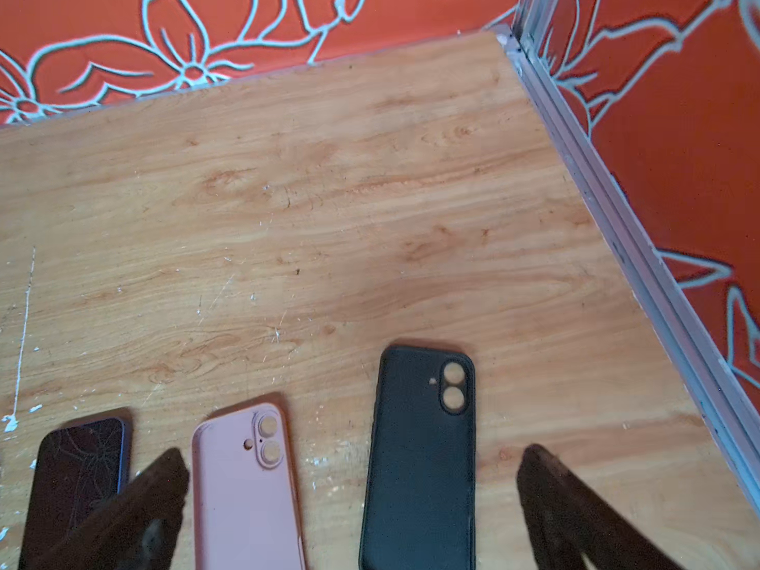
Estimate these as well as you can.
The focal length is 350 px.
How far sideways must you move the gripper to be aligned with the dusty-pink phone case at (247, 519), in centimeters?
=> To line the gripper up with the dusty-pink phone case at (247, 519), it needs to move 7.9 cm to the left.
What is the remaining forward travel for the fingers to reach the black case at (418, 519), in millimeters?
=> In the pointing direction, the distance still to close between the jaws and the black case at (418, 519) is 81 mm.
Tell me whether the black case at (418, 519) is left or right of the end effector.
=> The lateral correction needed for the black case at (418, 519) is to the right.
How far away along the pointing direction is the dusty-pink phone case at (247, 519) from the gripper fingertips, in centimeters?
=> Ignoring sideways offset, the dusty-pink phone case at (247, 519) is ahead of the fingertips along the gripper's pointing direction by 8.5 cm.
